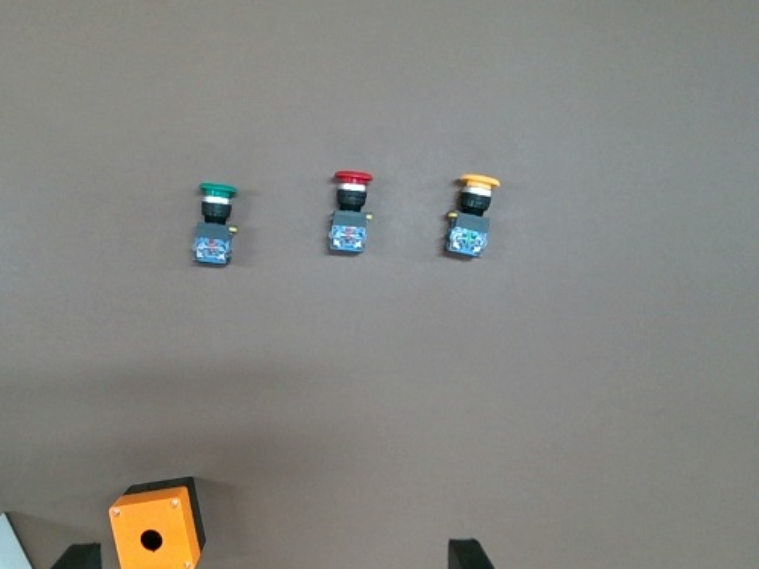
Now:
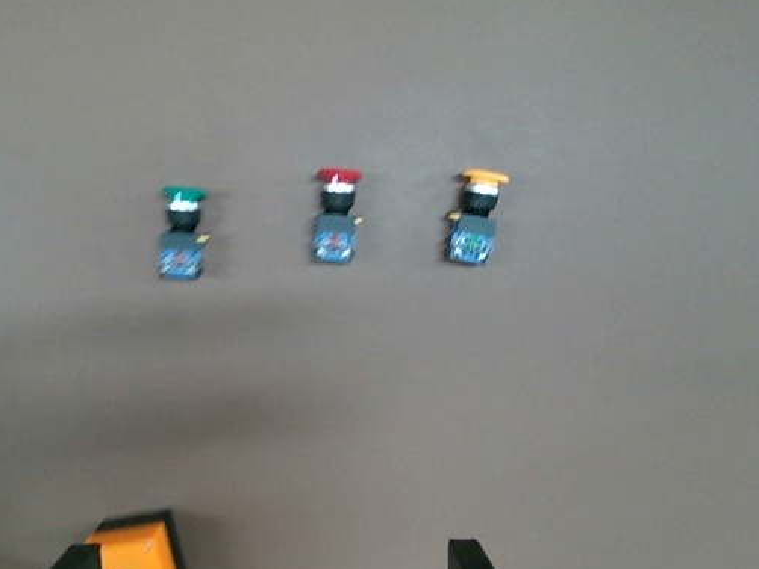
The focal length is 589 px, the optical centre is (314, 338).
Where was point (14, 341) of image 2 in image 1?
[59, 318]
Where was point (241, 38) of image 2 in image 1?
[271, 59]
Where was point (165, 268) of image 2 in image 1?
[199, 255]
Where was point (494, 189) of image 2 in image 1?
[487, 192]
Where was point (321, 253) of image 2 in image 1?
[336, 244]
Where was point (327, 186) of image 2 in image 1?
[343, 186]
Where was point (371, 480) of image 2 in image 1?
[377, 453]
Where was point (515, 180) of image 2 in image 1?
[506, 185]
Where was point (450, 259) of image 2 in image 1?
[449, 252]
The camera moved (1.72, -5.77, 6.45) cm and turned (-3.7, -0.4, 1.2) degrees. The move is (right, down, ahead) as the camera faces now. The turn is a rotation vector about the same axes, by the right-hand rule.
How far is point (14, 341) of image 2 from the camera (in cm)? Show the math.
Same point in image 1: (59, 318)
Lens distortion: small
Corrected for the turn = (59, 318) rotated by (3.7, 0.4, -1.2) degrees = (62, 285)
Disparity in y = 285 - 341 = -56 px
Pixels from centre = 285 - 338 = -53 px
Depth = (focal length × move down - pixels from centre × move ahead) / disparity = (589 × (-5.77) - (-53) × 6.45) / (-56) = (-3398.53 - (-341.85)) / (-56) = -3056.68 / (-56) = 54.6 cm
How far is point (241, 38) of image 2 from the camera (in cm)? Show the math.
Same point in image 1: (271, 59)
Lens distortion: small
Corrected for the turn = (271, 59) rotated by (3.7, 0.4, -1.2) degrees = (267, 12)
Disparity in x = 267 - 241 = 26 px
Pixels from centre = 267 - 314 = -47 px
Depth = (focal length × move right - pixels from centre × move ahead) / disparity = (589 × 1.72 - (-47) × 6.45) / 26 = (1013.08 - (-303.15)) / 26 = 1316.23 / 26 = 50.6 cm
